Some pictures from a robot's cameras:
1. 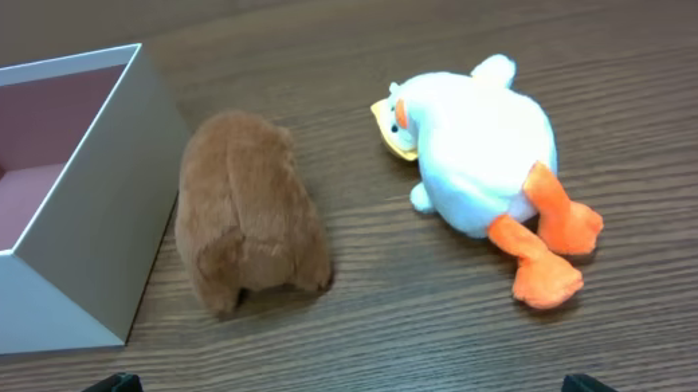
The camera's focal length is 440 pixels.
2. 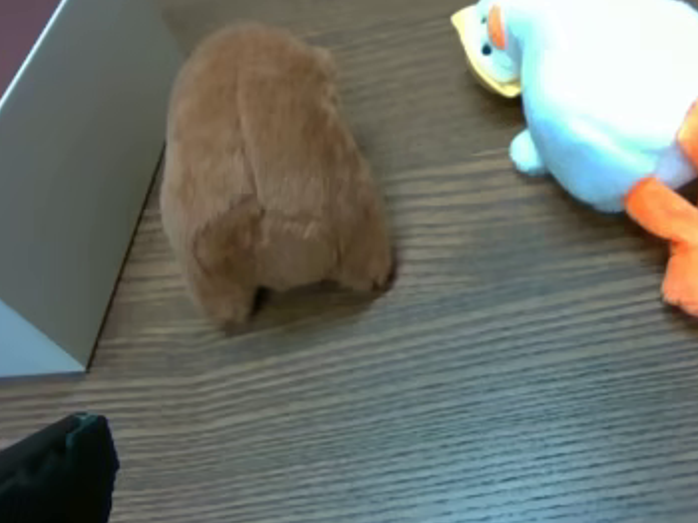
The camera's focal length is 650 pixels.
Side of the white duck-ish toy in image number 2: right.
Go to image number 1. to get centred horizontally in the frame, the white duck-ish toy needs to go left.
